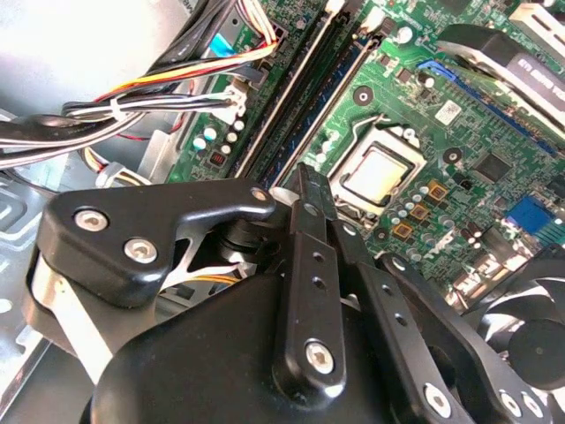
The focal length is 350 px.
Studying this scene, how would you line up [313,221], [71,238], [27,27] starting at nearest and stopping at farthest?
[71,238], [313,221], [27,27]

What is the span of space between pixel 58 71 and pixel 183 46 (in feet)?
0.397

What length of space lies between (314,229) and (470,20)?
0.161 metres

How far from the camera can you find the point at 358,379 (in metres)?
0.072

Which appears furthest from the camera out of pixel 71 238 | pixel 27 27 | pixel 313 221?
pixel 27 27

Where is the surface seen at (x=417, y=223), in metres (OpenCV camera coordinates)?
(0.101, 0.010, 0.259)

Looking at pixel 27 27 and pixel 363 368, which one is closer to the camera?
pixel 363 368

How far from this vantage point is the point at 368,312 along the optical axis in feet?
0.289

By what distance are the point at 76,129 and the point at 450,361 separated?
0.175 metres

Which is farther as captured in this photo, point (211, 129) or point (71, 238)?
point (211, 129)

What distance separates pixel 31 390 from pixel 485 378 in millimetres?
239

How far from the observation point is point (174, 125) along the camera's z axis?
0.231 meters

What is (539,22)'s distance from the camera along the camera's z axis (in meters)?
0.177

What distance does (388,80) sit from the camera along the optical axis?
20.6 centimetres

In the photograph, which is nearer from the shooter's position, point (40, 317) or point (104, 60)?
point (40, 317)

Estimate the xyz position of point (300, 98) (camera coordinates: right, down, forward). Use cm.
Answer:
(1.1, -6.5, 20.5)

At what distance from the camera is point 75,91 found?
0.223m

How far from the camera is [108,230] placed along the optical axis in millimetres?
75

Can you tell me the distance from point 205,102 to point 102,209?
0.107m

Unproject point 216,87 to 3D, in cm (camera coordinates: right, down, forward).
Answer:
(-3.7, -6.9, 19.7)

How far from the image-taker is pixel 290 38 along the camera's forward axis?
19.3 cm

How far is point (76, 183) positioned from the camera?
0.206 meters

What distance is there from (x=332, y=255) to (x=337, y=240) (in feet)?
0.076
